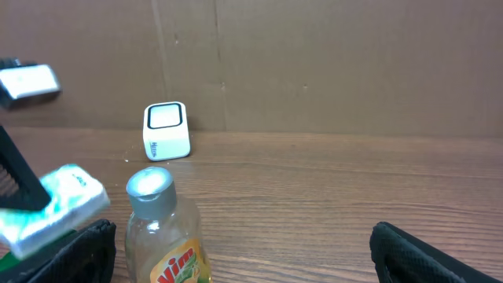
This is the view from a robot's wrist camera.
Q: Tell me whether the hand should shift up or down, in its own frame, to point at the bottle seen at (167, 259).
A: down
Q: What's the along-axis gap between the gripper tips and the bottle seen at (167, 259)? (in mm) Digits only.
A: 56
